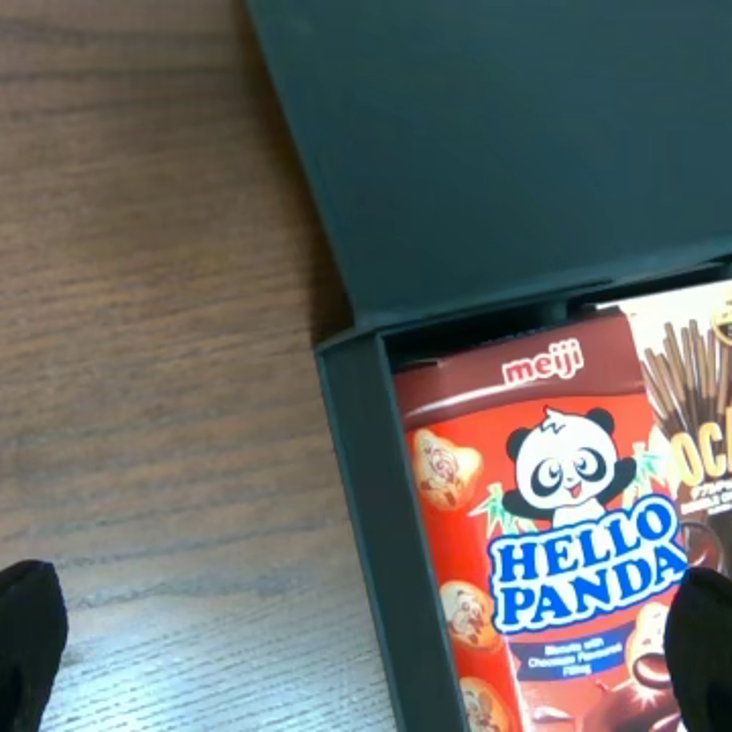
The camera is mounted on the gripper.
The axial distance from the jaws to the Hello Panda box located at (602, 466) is 8.2 cm.
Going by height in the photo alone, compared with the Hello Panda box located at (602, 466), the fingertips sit lower.
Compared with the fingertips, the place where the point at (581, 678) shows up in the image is lower.
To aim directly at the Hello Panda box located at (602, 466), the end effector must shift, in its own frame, down.
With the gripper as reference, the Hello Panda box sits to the right.
